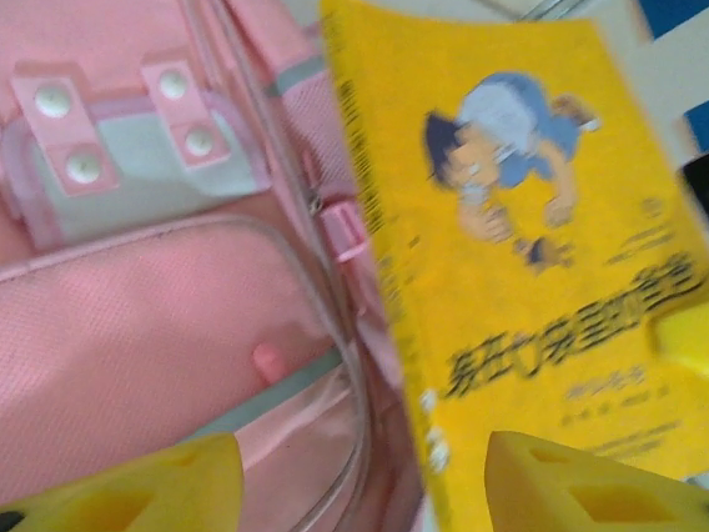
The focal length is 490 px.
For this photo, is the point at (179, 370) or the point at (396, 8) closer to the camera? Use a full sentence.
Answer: Between the point at (396, 8) and the point at (179, 370), the nearer to the camera turns out to be the point at (179, 370).
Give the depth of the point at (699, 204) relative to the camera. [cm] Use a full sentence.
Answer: The depth of the point at (699, 204) is 24.1 cm.
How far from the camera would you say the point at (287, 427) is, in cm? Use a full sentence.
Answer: The point at (287, 427) lies at roughly 22.2 cm from the camera.
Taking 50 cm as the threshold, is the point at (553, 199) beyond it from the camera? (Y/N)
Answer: N
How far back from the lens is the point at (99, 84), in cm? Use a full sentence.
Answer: The range from the camera to the point at (99, 84) is 23.3 cm.
